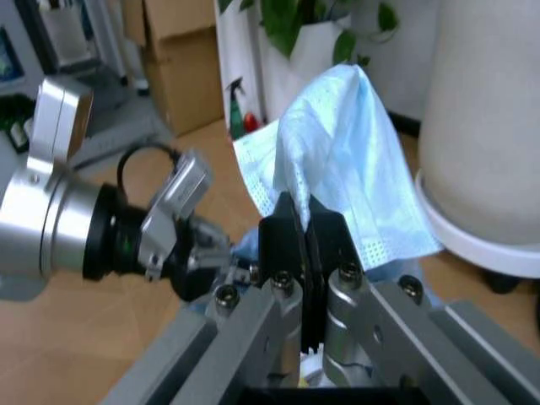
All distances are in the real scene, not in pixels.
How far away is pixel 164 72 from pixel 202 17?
27.7 centimetres

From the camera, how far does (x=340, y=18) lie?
1.01 metres

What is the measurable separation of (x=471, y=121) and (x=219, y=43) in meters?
1.14

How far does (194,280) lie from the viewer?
0.838ft

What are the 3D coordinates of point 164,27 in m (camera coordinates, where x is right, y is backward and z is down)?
(-0.480, -1.272, -0.617)

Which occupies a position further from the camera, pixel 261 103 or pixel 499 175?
pixel 261 103

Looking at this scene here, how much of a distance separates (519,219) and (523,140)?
0.14 metres

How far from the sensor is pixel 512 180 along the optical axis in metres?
0.55

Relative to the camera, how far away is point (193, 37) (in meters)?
1.39

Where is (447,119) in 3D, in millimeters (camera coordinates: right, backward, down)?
(410, -618, -143)

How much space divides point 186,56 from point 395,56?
3.314ft

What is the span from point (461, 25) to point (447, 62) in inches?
2.40

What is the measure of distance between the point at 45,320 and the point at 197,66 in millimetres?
1070

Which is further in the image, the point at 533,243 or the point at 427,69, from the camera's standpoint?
the point at 427,69

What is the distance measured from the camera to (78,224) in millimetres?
229

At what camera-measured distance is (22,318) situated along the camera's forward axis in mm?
821

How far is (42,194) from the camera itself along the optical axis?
0.22 m

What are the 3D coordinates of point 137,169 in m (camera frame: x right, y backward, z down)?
(-0.651, -1.361, -0.128)

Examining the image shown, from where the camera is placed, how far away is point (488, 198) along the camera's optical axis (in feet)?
1.94

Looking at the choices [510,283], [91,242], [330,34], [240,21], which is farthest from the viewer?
[240,21]

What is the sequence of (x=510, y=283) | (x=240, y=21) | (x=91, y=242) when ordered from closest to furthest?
(x=91, y=242) → (x=510, y=283) → (x=240, y=21)

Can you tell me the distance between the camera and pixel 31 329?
0.79 meters
